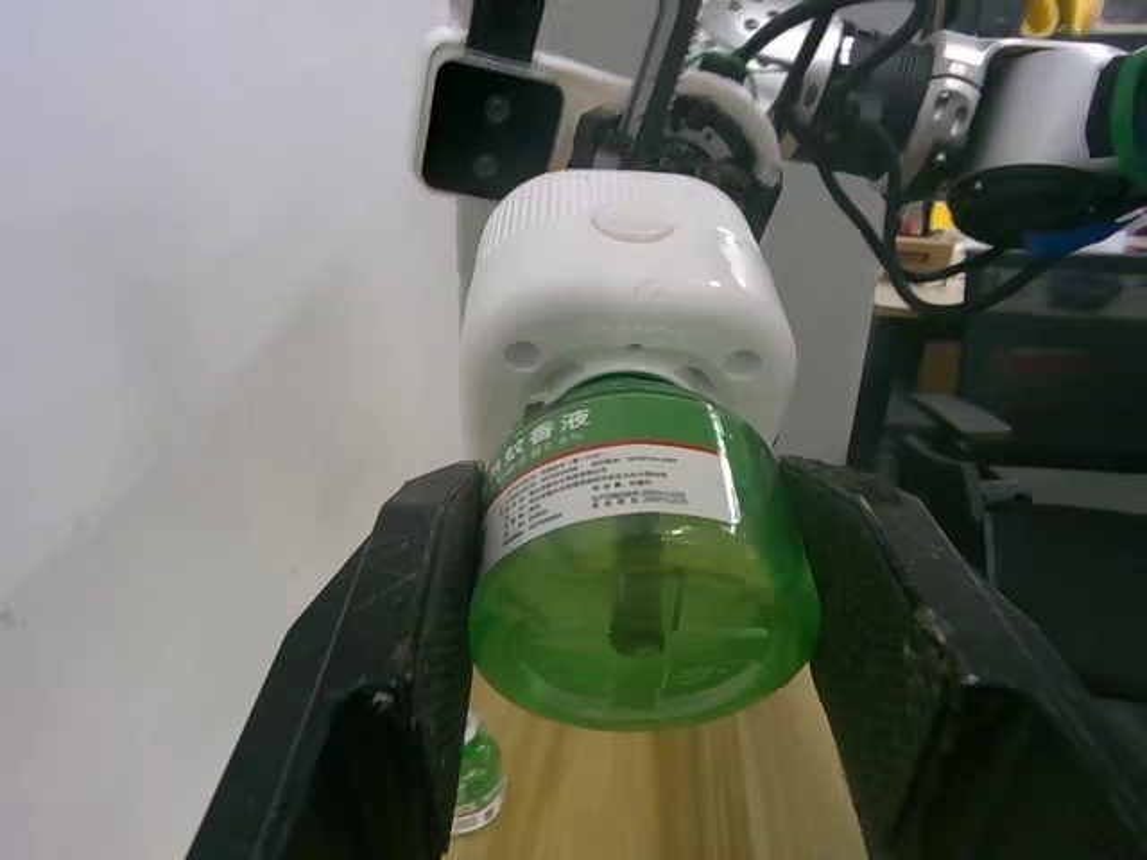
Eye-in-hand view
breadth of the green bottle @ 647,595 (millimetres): 37
